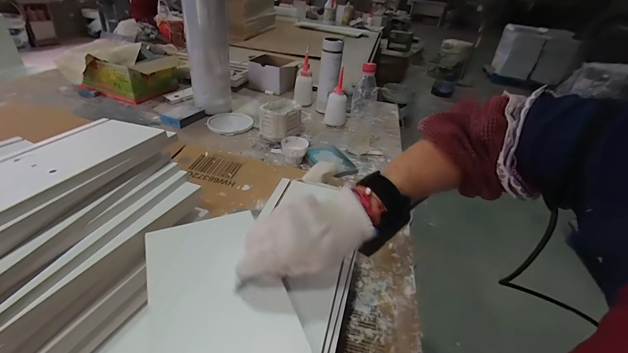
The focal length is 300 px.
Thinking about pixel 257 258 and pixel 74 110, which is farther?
pixel 74 110

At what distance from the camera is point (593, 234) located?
0.242m

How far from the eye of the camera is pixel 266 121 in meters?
0.751

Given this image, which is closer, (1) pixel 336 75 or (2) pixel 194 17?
(2) pixel 194 17

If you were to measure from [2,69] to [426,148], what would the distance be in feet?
8.176

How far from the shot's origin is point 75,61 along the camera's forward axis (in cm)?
85.1

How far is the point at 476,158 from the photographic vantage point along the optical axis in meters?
0.293

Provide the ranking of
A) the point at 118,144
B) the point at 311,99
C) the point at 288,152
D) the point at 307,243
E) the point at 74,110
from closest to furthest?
the point at 307,243, the point at 118,144, the point at 288,152, the point at 74,110, the point at 311,99

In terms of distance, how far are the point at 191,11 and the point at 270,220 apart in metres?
0.678

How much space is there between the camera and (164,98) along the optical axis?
2.990 feet

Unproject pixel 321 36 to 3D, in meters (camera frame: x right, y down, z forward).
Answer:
(0.059, -1.056, 2.242)

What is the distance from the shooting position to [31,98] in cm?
83.4

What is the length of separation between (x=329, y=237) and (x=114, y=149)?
329mm

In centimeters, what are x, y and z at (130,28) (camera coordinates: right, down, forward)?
(-76.3, -61.5, 123.5)

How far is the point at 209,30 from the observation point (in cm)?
74.9

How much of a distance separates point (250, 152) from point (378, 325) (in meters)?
0.486

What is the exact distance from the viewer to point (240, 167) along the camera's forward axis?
64.5 centimetres

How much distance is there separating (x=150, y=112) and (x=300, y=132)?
0.431 meters

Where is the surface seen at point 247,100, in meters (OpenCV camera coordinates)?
(-0.221, -0.255, 0.989)

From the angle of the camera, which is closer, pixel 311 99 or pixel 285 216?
pixel 285 216

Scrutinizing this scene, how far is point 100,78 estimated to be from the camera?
2.815ft

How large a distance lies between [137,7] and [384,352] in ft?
6.351

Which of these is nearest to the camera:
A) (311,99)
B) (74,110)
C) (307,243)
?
(307,243)
